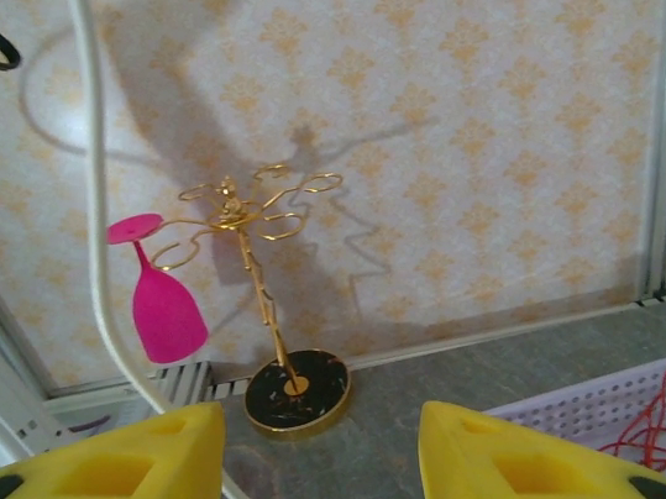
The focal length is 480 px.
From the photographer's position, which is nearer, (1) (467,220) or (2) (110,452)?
(2) (110,452)

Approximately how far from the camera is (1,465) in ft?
1.404

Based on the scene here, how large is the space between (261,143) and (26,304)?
46.1 cm

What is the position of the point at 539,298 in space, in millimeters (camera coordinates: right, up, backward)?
(330, -78, -779)

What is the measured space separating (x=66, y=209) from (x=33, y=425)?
34.2 centimetres

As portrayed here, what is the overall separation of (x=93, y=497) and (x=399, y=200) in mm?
653

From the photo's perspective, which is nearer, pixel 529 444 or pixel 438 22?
pixel 529 444

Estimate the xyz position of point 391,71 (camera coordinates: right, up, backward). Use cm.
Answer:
(7.3, 22.6, -60.8)

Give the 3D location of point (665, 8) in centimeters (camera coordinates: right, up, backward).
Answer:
(40.2, 29.2, -58.5)

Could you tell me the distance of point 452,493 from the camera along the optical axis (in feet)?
0.241

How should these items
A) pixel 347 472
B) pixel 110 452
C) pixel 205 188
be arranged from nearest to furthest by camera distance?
pixel 110 452 → pixel 347 472 → pixel 205 188

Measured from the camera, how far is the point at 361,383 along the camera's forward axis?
688 mm

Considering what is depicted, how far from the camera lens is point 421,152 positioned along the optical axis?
660mm

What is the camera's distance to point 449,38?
0.593m

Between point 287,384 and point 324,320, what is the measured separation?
134 mm

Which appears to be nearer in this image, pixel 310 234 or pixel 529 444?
pixel 529 444

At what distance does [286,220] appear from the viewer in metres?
0.700

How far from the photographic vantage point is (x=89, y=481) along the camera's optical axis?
0.070 metres

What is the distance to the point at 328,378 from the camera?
68.0 centimetres

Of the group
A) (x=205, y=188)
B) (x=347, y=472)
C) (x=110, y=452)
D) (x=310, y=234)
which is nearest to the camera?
(x=110, y=452)

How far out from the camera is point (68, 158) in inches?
25.29

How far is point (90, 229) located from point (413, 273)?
0.476 metres

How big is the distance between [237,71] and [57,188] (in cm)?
30.6
